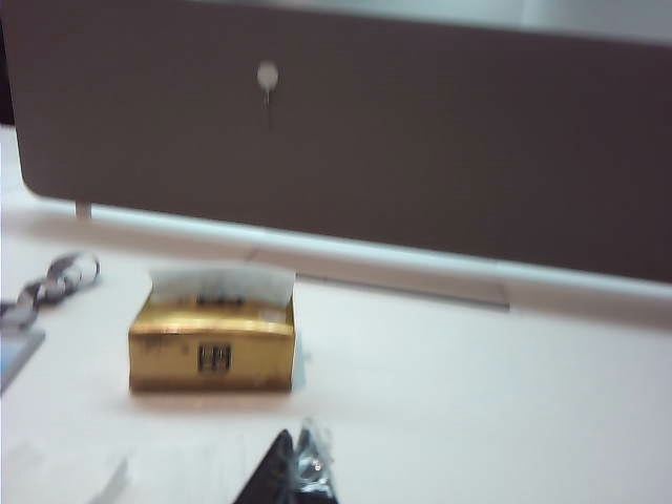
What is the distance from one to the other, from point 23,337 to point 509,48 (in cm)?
65.0

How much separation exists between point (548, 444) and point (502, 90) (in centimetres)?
45.7

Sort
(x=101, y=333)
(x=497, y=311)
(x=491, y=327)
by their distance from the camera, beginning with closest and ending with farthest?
(x=101, y=333) < (x=491, y=327) < (x=497, y=311)

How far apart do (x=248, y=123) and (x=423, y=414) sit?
0.493m

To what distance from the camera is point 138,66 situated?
2.305 ft

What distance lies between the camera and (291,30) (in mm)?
659

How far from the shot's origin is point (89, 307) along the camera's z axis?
1.724 feet

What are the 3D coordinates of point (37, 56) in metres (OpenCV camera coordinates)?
(-0.456, -0.291, 0.715)

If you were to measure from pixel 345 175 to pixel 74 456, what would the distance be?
1.649ft

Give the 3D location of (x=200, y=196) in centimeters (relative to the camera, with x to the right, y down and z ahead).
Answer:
(-22.6, -8.6, 76.2)

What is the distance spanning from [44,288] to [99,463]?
10.71 inches

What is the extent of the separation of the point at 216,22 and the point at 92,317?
0.430m

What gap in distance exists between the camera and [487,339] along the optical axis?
1.793 feet

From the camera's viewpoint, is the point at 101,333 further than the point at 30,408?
Yes

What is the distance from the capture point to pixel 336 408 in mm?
405

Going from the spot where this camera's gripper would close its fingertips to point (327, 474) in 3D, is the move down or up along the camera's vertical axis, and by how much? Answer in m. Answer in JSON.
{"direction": "down", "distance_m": 0.120}

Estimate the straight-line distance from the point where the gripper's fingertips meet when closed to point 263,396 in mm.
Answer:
333

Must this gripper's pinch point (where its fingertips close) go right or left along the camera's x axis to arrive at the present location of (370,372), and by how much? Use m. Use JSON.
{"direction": "right", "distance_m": 0.036}

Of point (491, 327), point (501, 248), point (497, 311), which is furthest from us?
point (501, 248)

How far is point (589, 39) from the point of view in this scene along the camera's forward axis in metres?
0.614

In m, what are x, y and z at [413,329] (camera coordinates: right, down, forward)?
(0.083, 0.091, 0.554)

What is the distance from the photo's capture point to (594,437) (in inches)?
15.94

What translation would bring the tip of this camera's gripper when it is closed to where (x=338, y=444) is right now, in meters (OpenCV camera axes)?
(0.006, 0.111, 0.270)

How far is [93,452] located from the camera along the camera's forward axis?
33.5 cm

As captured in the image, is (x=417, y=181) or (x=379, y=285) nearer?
(x=379, y=285)

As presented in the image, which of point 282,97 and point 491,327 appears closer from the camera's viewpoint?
point 491,327

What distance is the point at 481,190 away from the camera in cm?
70.0
